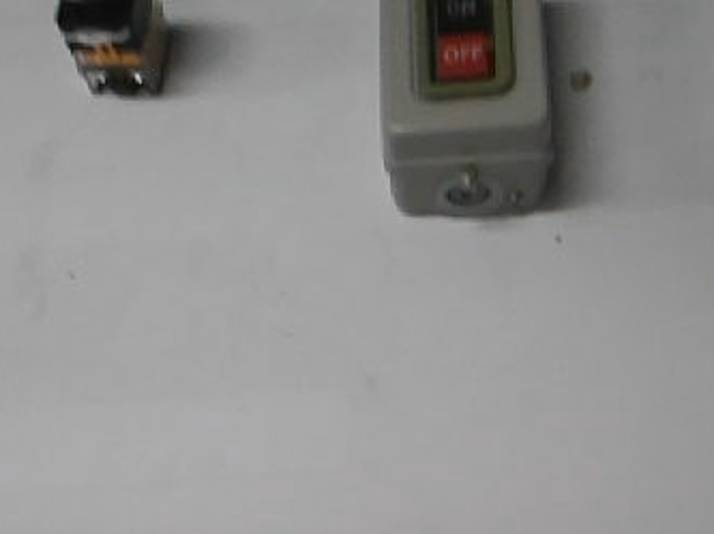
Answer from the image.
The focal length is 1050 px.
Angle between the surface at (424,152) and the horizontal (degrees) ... 85
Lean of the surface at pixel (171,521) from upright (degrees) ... 90
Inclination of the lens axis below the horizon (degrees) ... 57
